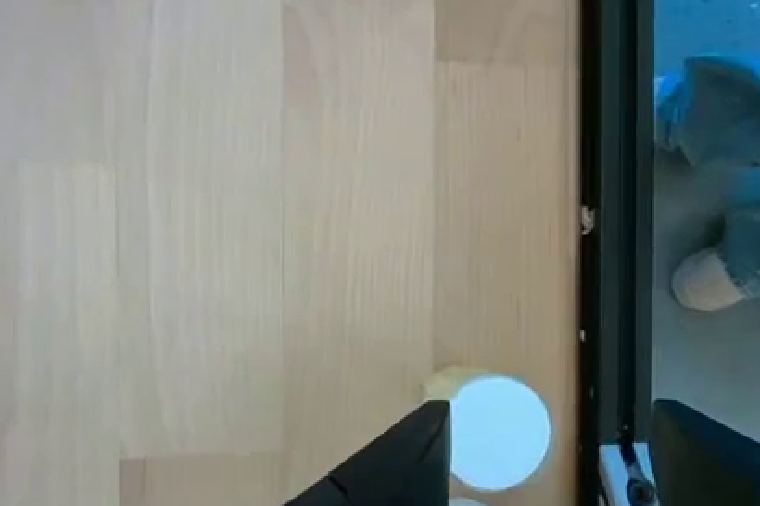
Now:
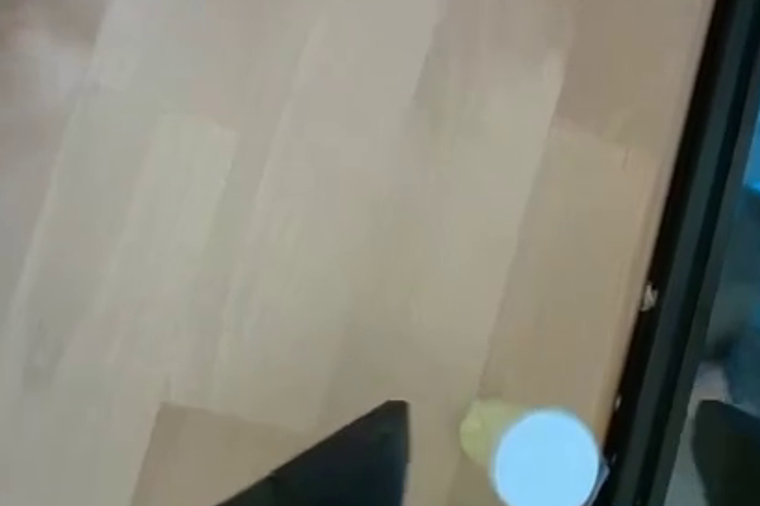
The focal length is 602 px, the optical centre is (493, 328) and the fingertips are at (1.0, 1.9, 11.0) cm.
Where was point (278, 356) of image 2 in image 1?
[224, 382]
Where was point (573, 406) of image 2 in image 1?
[534, 353]
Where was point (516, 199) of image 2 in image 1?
[420, 156]
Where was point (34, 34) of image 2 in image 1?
out of view
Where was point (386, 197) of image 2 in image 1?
[284, 191]
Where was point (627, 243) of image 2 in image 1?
[550, 168]
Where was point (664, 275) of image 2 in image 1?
[595, 192]
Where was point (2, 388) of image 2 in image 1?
out of view
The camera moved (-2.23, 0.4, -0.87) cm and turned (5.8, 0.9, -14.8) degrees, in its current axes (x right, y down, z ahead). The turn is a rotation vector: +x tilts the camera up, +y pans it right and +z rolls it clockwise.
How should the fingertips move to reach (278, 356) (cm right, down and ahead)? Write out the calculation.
In image 1: (224, 382)
Lens distortion: small
Corrected for the turn = (224, 382) rotated by (-5.8, -0.9, 14.8) degrees = (197, 371)
Disparity in x = 197 - 278 = -81 px
Pixels from centre = 197 - 493 = -296 px
Depth = (focal length * move right - pixels from centre * move ahead) / disparity = (602 * (-2.23) - (-296) * (-0.87)) / (-81) = (-1342.46 - 257.52) / (-81) = -1599.98 / (-81) = 19.8 cm
Right of the camera = (x - centre x) * depth / focal length = (278 - 493) * 19.8 / 602 = -7.1 cm
Down from the camera = (y - centre y) * depth / focal length = (356 - 328) * 19.8 / 602 = 0.9 cm
From the fingertips = (right, down, depth) - fingertips = (-7.1, 0.9, 19.8) - (1.0, 1.9, 11.0) = (-8.1, -1.0, 8.8) cm
Is that point where the fingertips would close? no
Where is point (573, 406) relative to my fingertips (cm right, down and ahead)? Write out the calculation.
In image 1: (534, 353)
Lens distortion: small
Corrected for the turn = (534, 353) rotated by (-5.8, -0.9, 14.8) degrees = (509, 422)
Disparity in x = 509 - 573 = -64 px
Pixels from centre = 509 - 493 = 16 px
Depth = (focal length * move right - pixels from centre * move ahead) / disparity = (602 * (-2.23) - 16 * (-0.87)) / (-64) = (-1342.46 - (-13.92)) / (-64) = -1328.54 / (-64) = 20.8 cm
Right of the camera = (x - centre x) * depth / focal length = (573 - 493) * 20.8 / 602 = 2.8 cm
Down from the camera = (y - centre y) * depth / focal length = (406 - 328) * 20.8 / 602 = 2.7 cm
From the fingertips = (right, down, depth) - fingertips = (2.8, 2.7, 20.8) - (1.0, 1.9, 11.0) = (1.8, 0.8, 9.8) cm
Is that point where the fingertips would close? no
